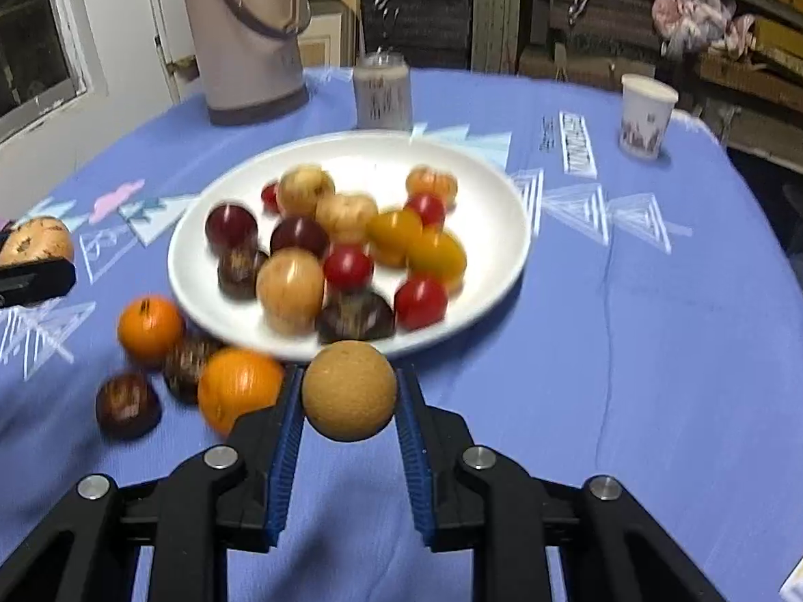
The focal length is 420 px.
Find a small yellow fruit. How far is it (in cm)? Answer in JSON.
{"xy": [348, 387], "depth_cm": 10.5}
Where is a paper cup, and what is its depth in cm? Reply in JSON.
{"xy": [648, 100], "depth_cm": 33.9}
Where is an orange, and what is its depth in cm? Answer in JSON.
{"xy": [238, 381], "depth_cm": 18.5}
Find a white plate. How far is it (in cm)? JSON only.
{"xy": [488, 218], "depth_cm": 30.1}
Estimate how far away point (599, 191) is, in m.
0.341
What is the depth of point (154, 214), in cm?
39.9
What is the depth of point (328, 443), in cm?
20.1
